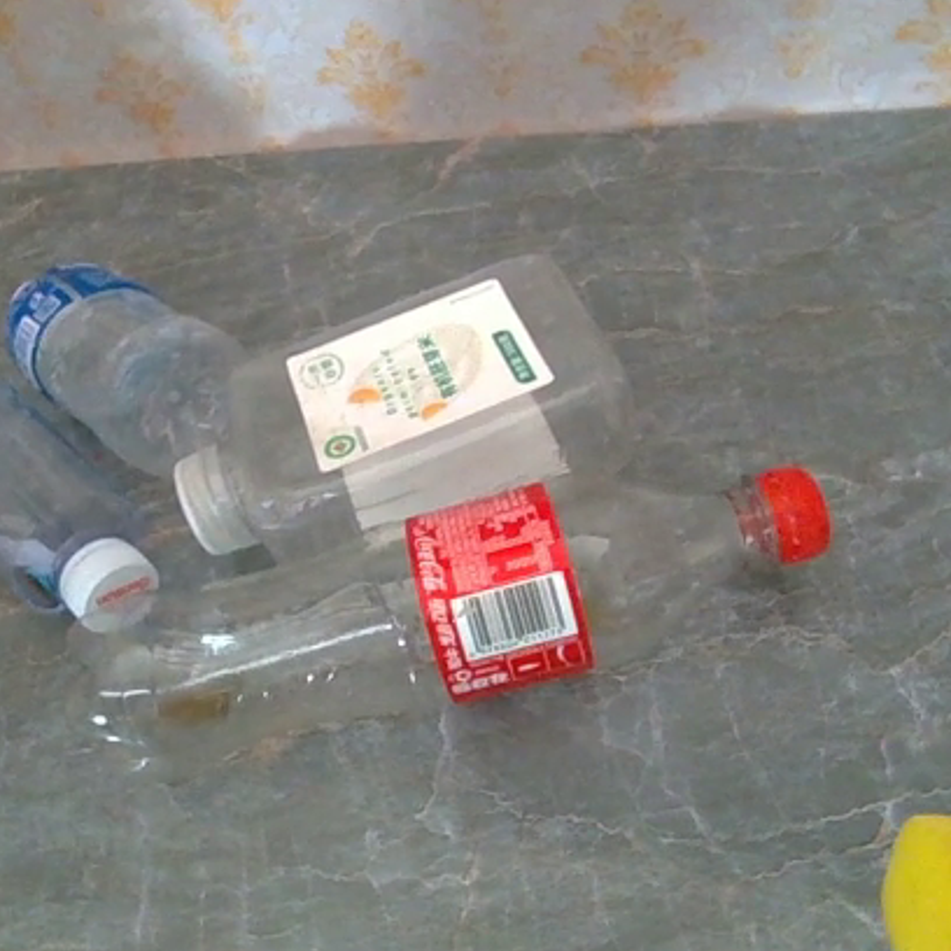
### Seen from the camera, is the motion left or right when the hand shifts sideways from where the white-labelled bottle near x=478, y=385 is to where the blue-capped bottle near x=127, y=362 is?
left

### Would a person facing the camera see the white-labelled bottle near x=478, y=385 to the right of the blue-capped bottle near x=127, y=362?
no

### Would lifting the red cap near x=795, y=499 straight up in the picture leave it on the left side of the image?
no

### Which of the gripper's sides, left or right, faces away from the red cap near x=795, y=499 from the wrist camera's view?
left

